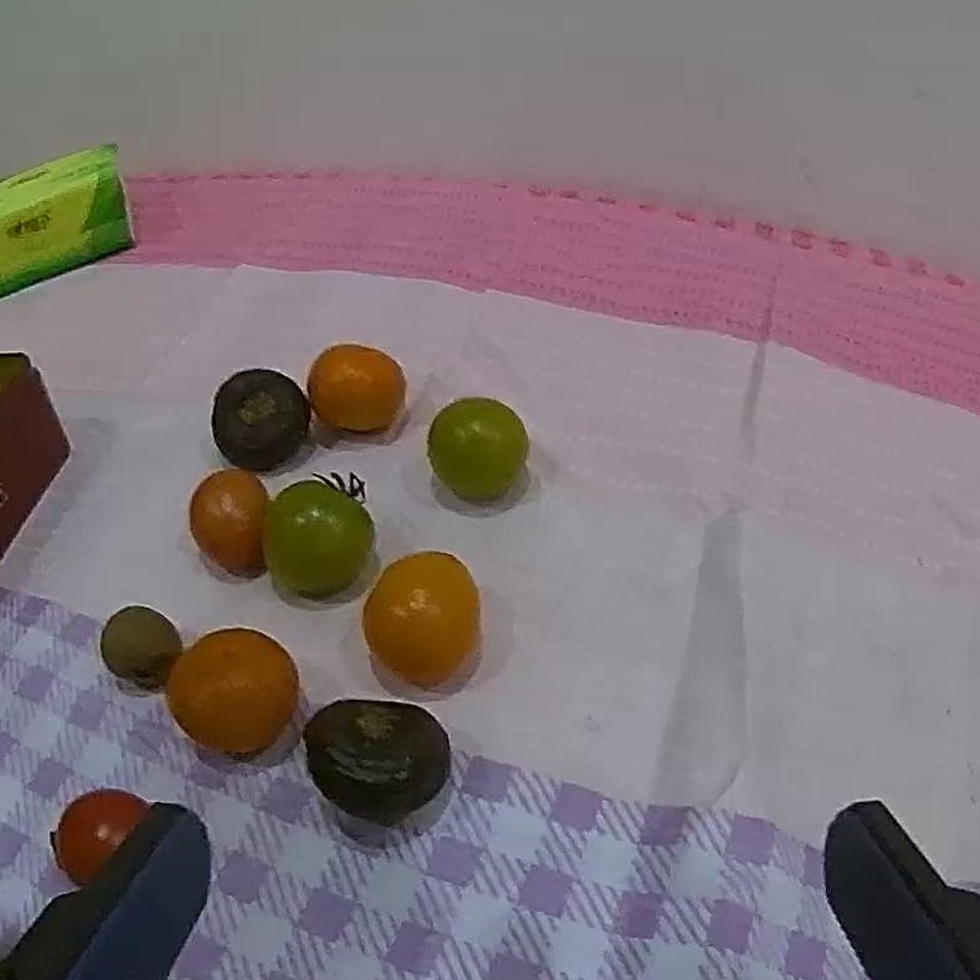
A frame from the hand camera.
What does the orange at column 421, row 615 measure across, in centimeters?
3.4 centimeters

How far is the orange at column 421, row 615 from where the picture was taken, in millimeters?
216 millimeters

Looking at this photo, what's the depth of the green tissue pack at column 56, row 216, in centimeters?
39.9 centimeters

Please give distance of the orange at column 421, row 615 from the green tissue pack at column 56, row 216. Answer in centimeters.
41.3 centimeters

